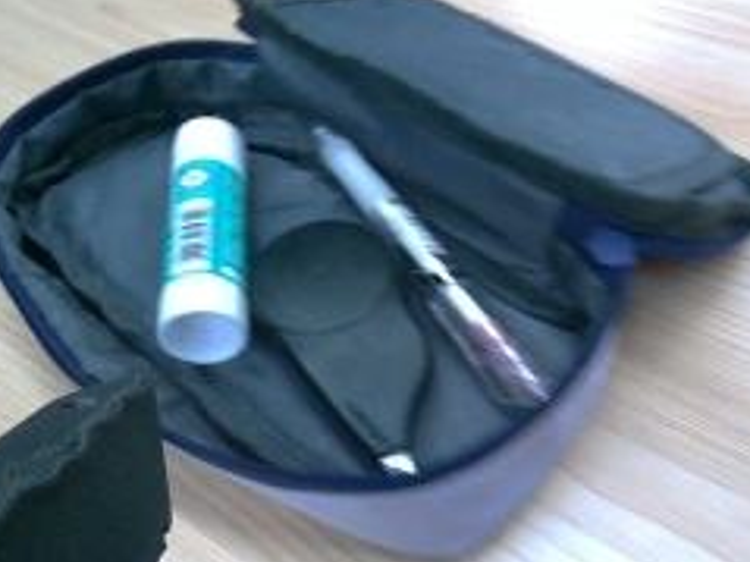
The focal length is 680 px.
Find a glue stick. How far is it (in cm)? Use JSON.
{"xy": [202, 290], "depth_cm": 19.7}
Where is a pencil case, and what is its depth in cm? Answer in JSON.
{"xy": [560, 180], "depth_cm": 19.8}
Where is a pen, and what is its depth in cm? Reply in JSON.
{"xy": [494, 356], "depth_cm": 20.4}
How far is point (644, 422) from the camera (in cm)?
20.0
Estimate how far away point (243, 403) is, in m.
0.203
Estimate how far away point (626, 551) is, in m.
0.179
